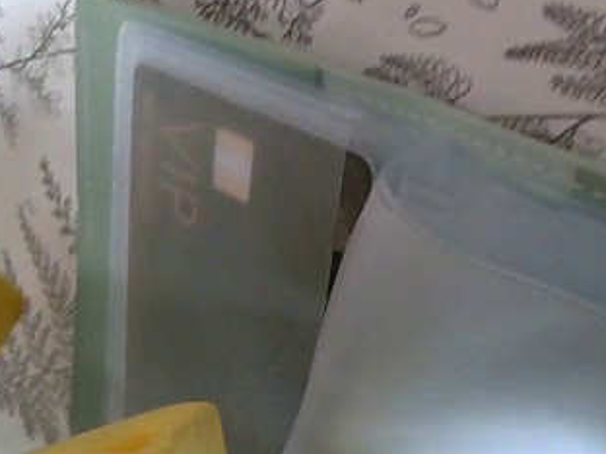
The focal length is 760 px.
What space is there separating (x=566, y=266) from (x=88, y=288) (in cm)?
11.6

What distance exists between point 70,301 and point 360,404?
4.18 inches

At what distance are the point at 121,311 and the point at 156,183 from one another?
0.033m

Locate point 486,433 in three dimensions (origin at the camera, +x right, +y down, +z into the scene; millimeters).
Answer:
(25, 28, 103)

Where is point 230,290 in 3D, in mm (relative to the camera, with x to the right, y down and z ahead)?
(-12, 10, 134)

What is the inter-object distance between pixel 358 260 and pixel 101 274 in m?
0.076

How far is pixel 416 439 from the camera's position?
11.0 cm

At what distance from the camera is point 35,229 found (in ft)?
0.661

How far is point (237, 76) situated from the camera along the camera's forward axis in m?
0.123

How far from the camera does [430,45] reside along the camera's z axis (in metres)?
0.106

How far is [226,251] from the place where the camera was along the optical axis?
132 millimetres

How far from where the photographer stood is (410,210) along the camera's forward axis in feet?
0.338

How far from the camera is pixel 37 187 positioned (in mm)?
196

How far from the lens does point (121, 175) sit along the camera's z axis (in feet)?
0.492

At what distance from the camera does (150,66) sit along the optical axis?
136 mm

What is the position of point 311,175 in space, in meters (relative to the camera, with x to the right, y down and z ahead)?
(0.002, -0.008, 0.115)
